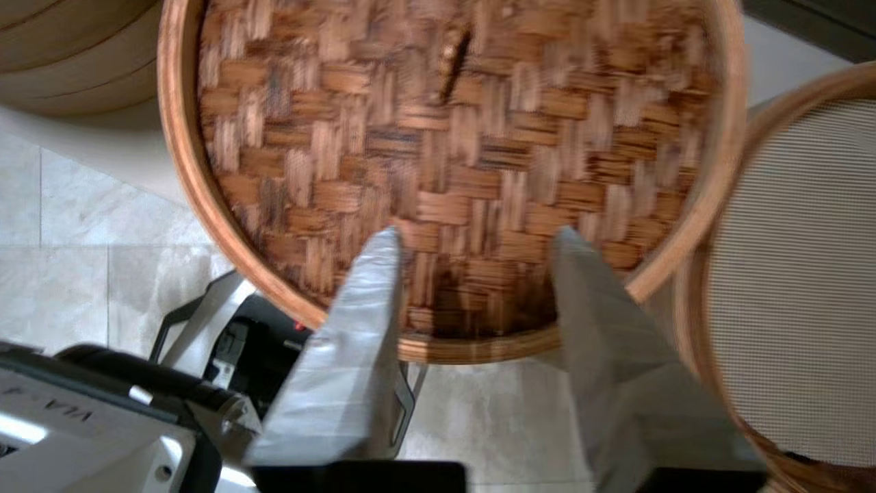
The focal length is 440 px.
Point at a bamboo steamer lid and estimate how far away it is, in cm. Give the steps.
Location: (475, 122)
Opposite edges: (183, 181), (731, 181)
Apparent span = 731 − 183 = 548 px
True span ≈ 25.6 cm
Depth = focal length × true span / apparent span = 440 × 25.6 / 548 = 20.6 cm
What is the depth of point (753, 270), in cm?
27.6
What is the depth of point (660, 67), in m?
0.21
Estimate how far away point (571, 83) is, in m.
0.21
